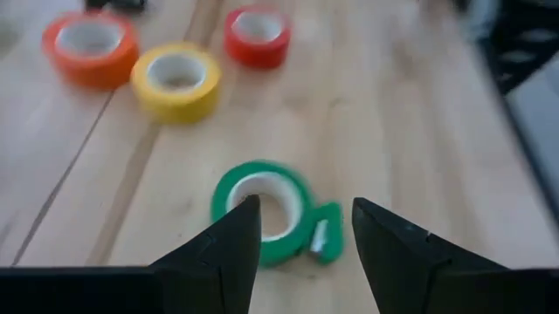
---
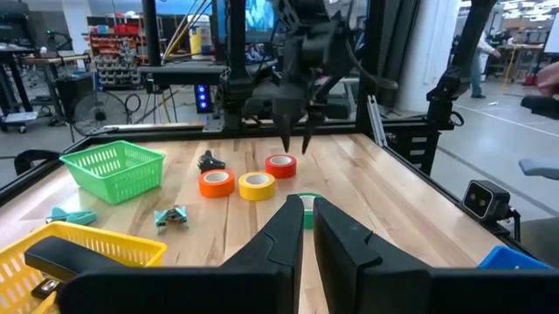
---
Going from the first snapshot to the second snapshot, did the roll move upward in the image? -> no
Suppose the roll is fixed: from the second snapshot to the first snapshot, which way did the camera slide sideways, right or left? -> right
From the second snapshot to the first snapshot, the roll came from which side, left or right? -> right
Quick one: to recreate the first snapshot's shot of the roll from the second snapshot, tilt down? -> yes
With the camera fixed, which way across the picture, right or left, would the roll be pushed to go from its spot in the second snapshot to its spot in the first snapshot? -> left
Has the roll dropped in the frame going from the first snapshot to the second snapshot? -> yes
